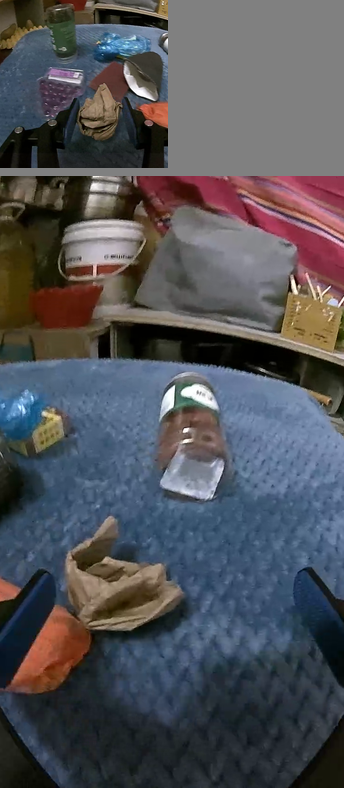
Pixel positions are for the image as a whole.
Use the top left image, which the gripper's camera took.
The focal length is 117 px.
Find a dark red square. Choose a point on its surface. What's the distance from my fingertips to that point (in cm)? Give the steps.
Where the fingertips would meet: pixel (99, 102), depth ≈ 13.1 cm
Dark red square: pixel (109, 82), depth ≈ 20.7 cm
Forward = object depth - fingertip depth = 20.7 - 13.1 = 7.6 cm
Right of the fingertips ≈ 1.7 cm
Down from the fingertips ≈ -1.7 cm
Total distance = sqrt(forward^2 + right^2 + down^2) = sqrt(7.6^2 + 1.7^2 + (-1.7)^2) = 8.0 cm
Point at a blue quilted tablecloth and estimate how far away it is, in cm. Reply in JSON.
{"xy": [11, 95], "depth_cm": 17.6}
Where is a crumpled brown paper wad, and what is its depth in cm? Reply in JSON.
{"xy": [99, 118], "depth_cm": 10.1}
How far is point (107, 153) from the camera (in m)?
0.122
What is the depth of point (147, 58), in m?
0.191
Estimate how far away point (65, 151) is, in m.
0.120
